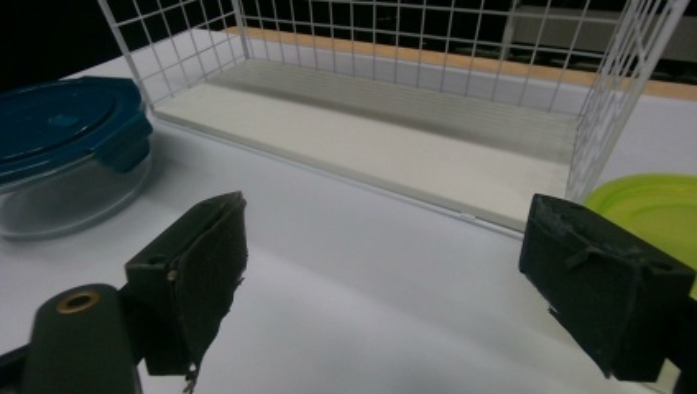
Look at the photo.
[request] So how far away from us is the surface at (x=324, y=230) in this picture, in cm? Leave out the unit.
[reply] 25
[request] What's the range from the camera to the surface at (x=678, y=97), in cm? Leave out the unit.
[reply] 38
[request] In terms of distance to the camera, which is greater: the surface at (x=291, y=92) or the surface at (x=63, y=138)?
[reply] surface at (x=291, y=92)
[request] Which of these two is further from the camera: the surface at (x=176, y=91), the surface at (x=276, y=181)?
[reply] surface at (x=176, y=91)
